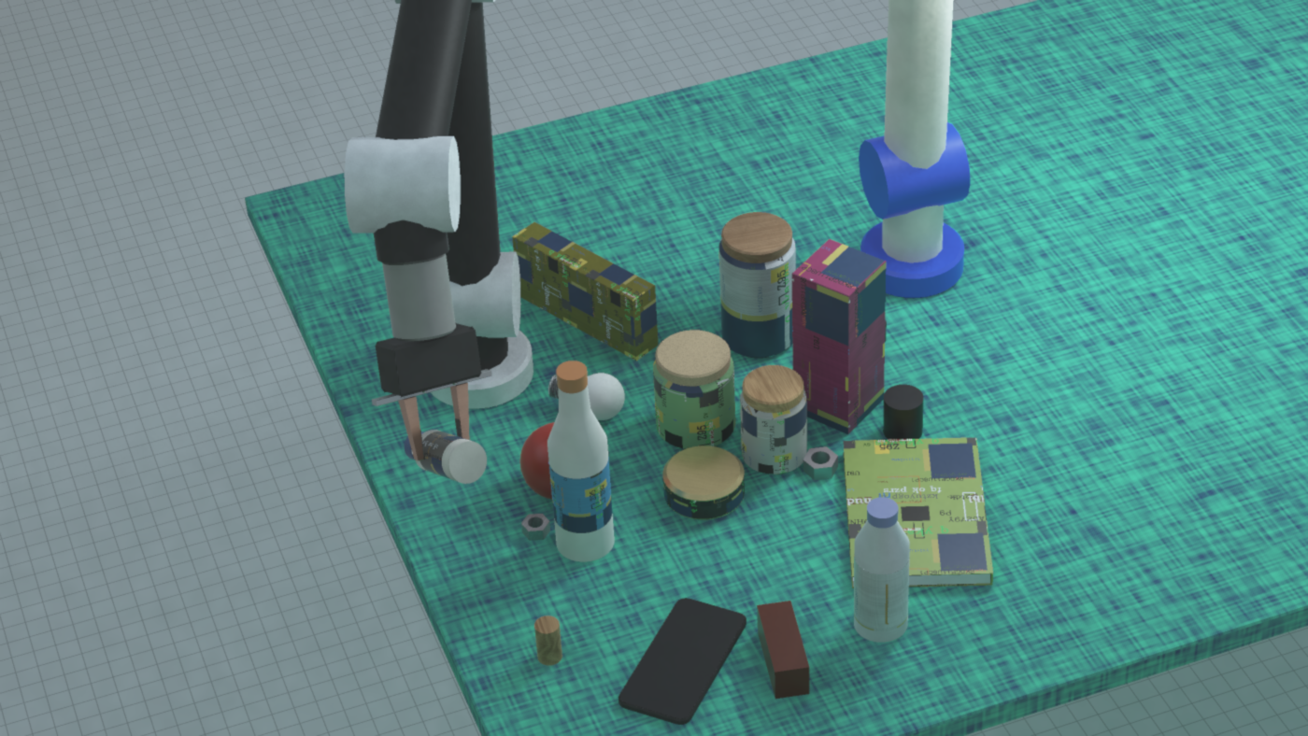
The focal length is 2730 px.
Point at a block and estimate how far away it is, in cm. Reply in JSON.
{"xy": [783, 649], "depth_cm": 264.6}
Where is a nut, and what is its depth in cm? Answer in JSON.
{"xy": [535, 522], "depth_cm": 284.6}
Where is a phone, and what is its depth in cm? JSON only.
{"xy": [682, 661], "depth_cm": 267.9}
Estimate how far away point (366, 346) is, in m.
3.090
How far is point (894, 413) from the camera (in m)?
2.900
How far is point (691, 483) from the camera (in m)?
2.839
